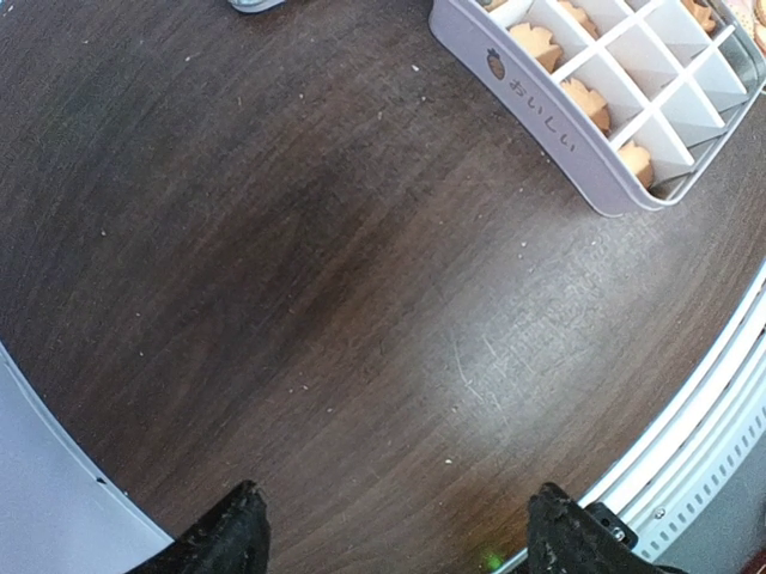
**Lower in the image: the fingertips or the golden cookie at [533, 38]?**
the fingertips

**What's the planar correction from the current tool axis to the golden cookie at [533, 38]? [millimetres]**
right: 77 / up: 145

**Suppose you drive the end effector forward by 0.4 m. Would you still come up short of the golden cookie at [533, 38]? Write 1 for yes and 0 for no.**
0

